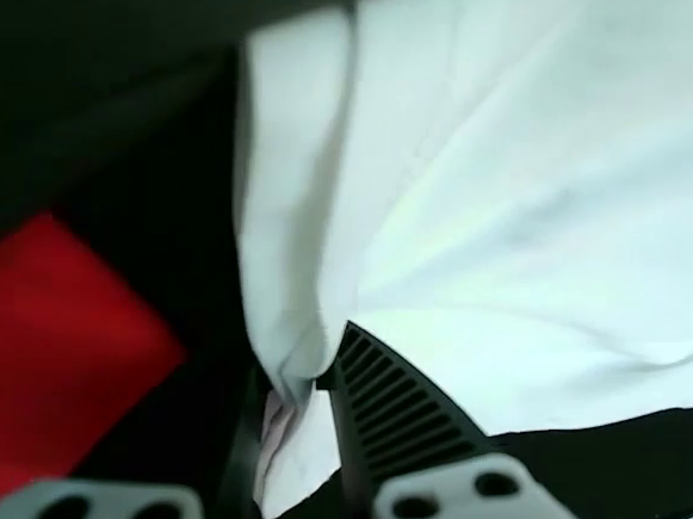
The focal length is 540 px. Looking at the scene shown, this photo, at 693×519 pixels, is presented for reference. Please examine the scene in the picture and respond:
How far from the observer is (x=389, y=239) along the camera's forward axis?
15.0 centimetres

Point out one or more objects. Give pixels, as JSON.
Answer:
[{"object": "white shirt", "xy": [513, 181]}]

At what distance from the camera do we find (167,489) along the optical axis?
8.4 cm

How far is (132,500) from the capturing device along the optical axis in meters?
0.079

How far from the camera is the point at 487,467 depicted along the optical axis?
87 millimetres

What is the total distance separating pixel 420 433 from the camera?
100 millimetres

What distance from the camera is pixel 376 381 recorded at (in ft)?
0.376
